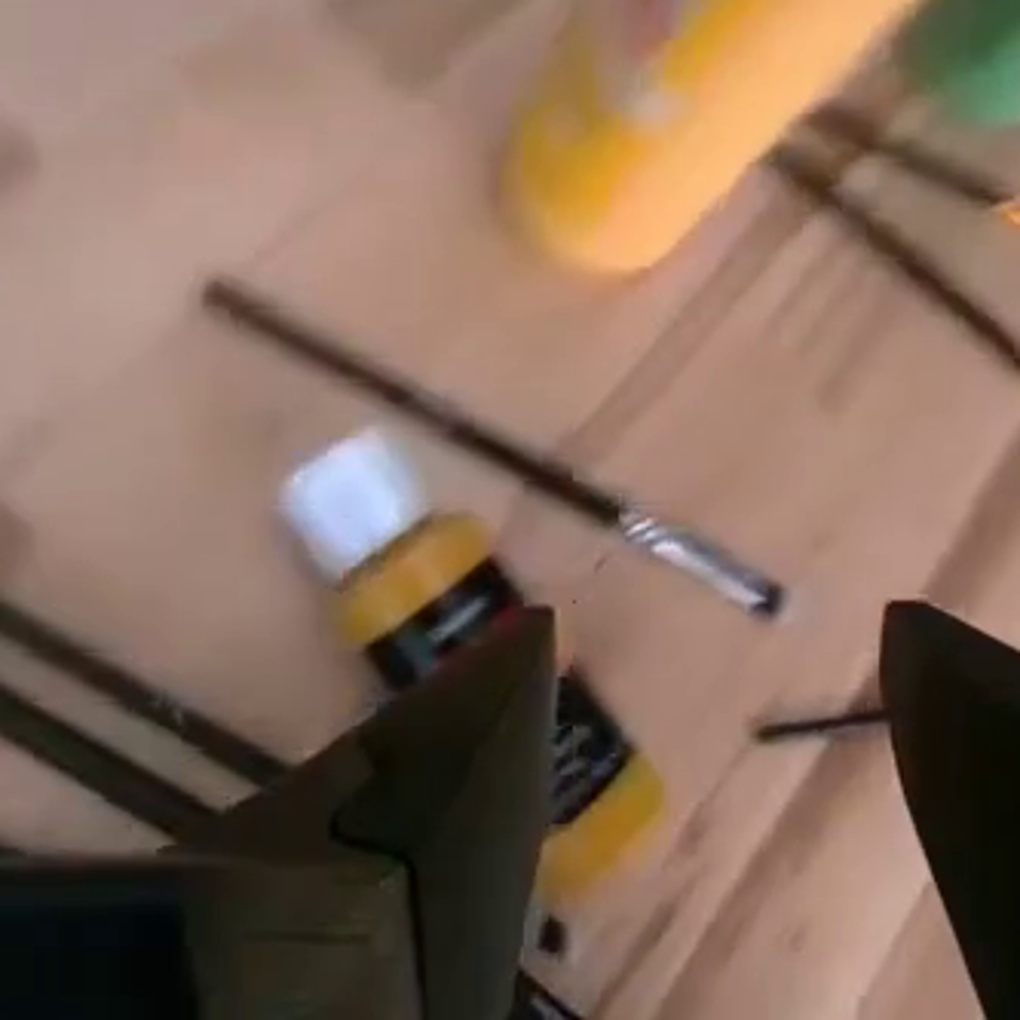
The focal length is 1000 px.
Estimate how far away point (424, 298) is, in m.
0.23
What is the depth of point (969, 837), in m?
0.09
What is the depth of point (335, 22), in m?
0.24
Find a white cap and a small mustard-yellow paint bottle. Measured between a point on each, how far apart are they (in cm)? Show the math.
White cap: pixel (353, 497), depth ≈ 19.1 cm
Small mustard-yellow paint bottle: pixel (427, 592), depth ≈ 18.8 cm
Difference in the image plane ≈ 2.3 cm
Depth difference = 19.1 - 18.8 = 0.3 cm
Distance = √(difference in the image plane² + depth difference²) = √(2.3² + 0.3²) = 2.3 cm
